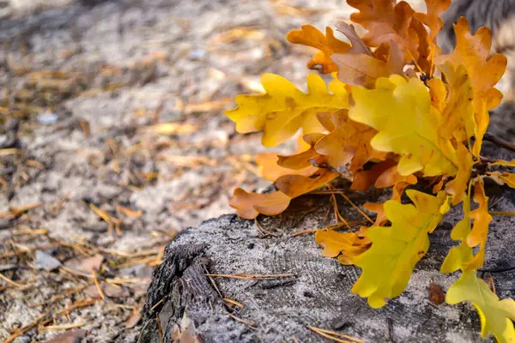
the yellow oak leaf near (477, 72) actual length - 3 in
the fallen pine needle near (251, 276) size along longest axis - 2 in
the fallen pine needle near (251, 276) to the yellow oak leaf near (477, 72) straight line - 7 in
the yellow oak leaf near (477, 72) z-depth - 18 in
